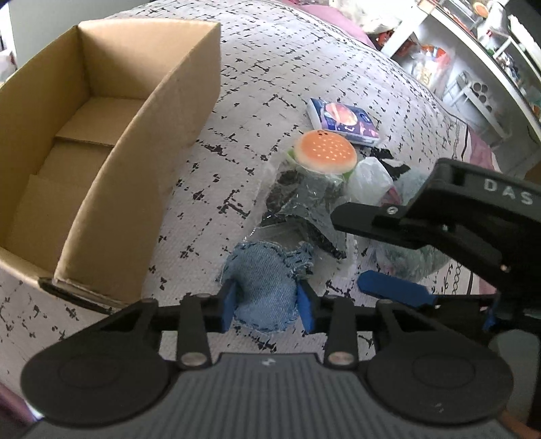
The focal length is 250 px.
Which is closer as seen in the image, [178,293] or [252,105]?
[178,293]

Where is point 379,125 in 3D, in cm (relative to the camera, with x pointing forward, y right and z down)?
(29.2, 14.8, -13.2)

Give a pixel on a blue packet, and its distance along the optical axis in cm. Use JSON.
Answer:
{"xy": [343, 120], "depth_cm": 23.7}

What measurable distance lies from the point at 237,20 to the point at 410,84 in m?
0.391

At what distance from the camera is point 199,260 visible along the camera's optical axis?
0.164m

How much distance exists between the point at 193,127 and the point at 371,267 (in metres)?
0.182

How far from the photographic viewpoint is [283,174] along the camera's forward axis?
0.195 meters

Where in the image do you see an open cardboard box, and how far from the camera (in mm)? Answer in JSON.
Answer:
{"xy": [101, 142], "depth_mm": 175}

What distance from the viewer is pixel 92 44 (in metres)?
0.144

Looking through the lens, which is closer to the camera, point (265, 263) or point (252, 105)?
point (265, 263)

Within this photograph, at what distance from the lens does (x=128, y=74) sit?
17.9cm

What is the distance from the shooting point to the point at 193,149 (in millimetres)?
202

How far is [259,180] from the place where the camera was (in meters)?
0.204

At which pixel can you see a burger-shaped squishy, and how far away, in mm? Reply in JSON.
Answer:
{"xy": [324, 152], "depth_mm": 200}

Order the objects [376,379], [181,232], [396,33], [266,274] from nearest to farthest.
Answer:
[376,379] < [266,274] < [181,232] < [396,33]

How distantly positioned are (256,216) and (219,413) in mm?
155

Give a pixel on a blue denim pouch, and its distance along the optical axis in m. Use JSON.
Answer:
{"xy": [266, 287], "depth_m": 0.138}

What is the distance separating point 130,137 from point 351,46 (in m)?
0.565

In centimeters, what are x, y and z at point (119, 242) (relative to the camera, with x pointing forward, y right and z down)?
(9.5, -6.4, 0.7)

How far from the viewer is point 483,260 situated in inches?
2.70

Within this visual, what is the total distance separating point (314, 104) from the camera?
0.240 meters
